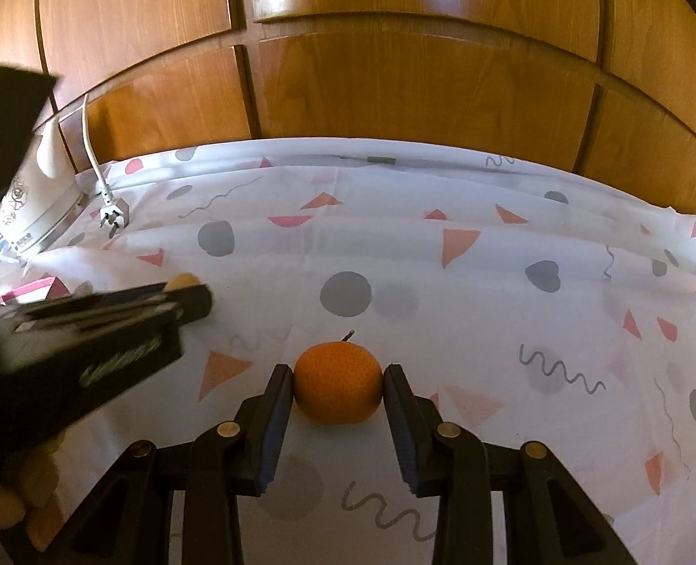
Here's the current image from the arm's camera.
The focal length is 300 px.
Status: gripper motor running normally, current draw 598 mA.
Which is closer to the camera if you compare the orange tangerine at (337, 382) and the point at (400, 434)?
point at (400, 434)

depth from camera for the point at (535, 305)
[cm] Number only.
16.8

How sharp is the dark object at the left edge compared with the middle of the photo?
Blurrier than the middle

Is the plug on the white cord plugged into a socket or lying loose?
The plug is loose and not in a socket.

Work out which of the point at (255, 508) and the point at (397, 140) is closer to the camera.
point at (255, 508)

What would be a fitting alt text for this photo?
A black gripper holds a small orange fruit above a white cloth printed with colourful shapes.

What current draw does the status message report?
The reported current draw is 598 mA.

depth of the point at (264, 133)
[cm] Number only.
30.9

